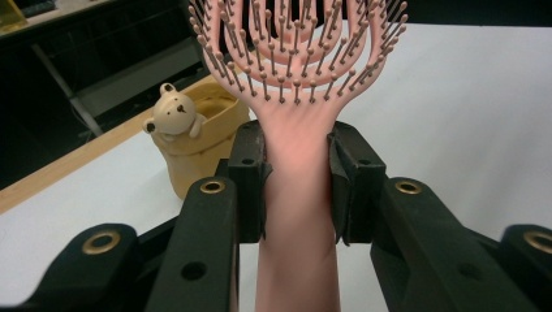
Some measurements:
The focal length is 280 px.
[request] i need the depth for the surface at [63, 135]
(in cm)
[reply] 138.9 centimetres
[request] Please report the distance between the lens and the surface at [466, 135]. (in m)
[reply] 0.243 metres
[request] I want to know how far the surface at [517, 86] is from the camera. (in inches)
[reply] 11.0 inches
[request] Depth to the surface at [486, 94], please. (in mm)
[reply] 281 millimetres
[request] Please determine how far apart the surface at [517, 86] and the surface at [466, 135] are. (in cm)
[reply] 10.0 centimetres
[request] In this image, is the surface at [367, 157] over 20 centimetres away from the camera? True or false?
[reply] false
